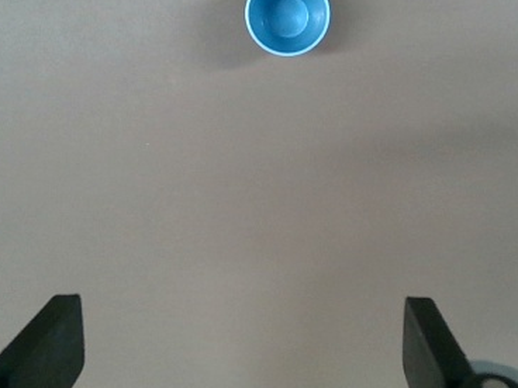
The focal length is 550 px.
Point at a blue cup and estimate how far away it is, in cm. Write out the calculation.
Position in the image: (287, 9)
Opposite edges: (245, 13), (330, 13)
Size in the image = 330 − 245 = 85 px
Real size ≈ 8.4 cm
Distance = focal length × real size ÷ size in the image = 550 × 8.4 ÷ 85 = 54.4 cm
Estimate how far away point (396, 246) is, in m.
0.654
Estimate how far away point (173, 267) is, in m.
0.656
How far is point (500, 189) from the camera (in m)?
0.643
